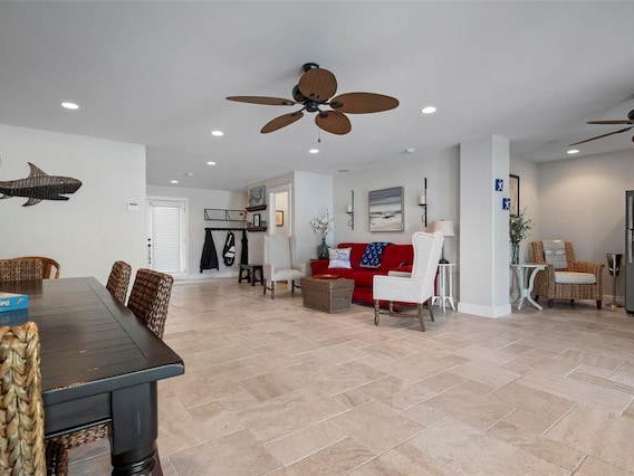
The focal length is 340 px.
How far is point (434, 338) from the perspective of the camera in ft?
11.6

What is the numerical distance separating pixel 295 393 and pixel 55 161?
13.5 feet

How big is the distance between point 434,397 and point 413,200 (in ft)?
12.9

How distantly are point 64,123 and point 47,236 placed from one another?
1.38 m

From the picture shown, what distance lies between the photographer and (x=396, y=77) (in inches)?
110

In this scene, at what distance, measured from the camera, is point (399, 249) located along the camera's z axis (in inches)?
217

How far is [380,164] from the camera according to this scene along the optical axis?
608 centimetres

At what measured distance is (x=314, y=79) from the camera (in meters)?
2.26

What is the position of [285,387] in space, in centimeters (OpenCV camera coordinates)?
(-22, 103, 236)

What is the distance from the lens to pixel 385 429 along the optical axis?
186cm

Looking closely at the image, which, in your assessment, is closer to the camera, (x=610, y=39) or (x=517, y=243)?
(x=610, y=39)

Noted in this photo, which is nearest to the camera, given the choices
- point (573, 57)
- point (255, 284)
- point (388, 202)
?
point (573, 57)

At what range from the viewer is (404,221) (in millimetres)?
5808

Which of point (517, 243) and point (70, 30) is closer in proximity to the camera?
point (70, 30)

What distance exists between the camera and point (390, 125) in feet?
13.1

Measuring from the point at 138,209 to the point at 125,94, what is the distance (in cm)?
200

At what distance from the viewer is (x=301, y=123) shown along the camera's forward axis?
12.7 ft

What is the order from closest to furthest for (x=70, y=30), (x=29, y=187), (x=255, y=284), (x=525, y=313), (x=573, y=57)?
(x=70, y=30) → (x=573, y=57) → (x=29, y=187) → (x=525, y=313) → (x=255, y=284)

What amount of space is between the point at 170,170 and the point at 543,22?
6081 millimetres

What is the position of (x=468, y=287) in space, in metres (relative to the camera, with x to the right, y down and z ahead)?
(2.07, 0.68, 4.73)

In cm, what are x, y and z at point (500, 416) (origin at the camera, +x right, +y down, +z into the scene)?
(106, 103, 200)

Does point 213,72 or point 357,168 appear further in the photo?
point 357,168

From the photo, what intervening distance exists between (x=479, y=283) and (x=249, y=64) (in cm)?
386
